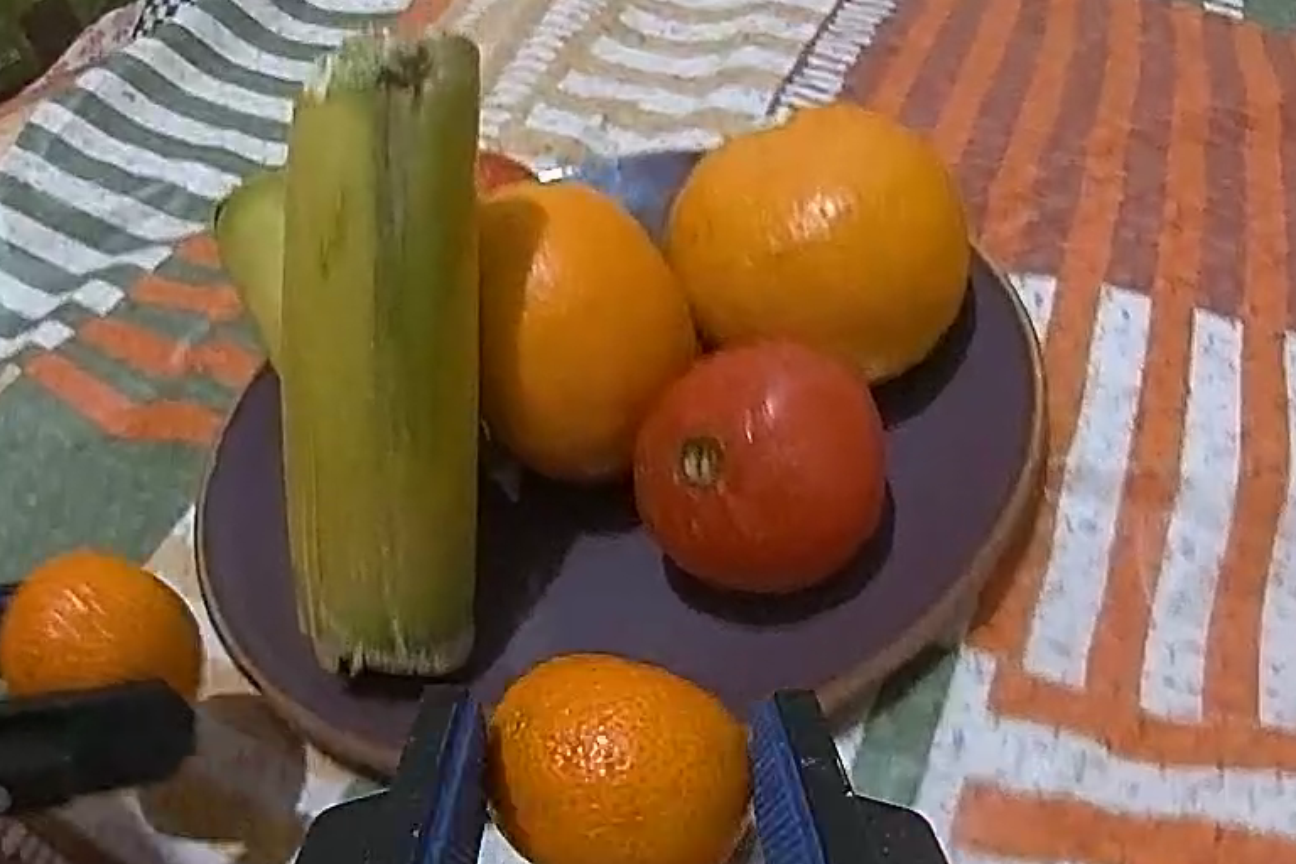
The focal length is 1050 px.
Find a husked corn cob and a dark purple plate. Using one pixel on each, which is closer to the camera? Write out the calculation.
Husked corn cob: at (382, 216), depth ≈ 16.0 cm
Dark purple plate: at (569, 566), depth ≈ 21.7 cm
Depths: 16.0 < 21.7
Closer to the camera: husked corn cob
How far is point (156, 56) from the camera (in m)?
0.394
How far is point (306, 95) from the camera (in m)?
0.159
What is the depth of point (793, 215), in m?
0.199
